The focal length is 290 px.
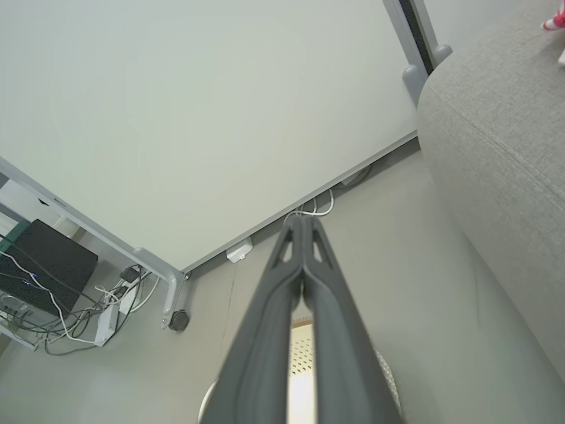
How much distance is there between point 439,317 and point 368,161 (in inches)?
17.57

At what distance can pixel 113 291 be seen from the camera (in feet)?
4.613

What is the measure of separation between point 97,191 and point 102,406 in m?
0.696

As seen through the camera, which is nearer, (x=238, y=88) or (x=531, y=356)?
(x=531, y=356)

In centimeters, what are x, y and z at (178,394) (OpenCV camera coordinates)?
(-27.4, 47.8, 76.7)

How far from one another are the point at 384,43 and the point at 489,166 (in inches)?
19.07

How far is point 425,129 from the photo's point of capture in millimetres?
380

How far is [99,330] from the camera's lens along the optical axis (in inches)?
49.11

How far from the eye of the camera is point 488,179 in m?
0.246

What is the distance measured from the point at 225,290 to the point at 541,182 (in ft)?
2.850

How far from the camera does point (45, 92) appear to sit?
64.7cm

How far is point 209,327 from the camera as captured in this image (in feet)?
2.832

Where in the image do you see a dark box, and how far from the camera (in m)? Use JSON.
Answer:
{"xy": [46, 264], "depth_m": 1.761}

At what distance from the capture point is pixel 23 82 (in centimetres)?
63.4

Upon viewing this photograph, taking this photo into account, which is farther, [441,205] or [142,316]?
[142,316]

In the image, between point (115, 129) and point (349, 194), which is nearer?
point (115, 129)

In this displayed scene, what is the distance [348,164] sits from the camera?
787mm

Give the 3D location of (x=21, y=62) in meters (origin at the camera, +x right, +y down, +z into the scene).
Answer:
(-0.546, -0.312, 0.609)
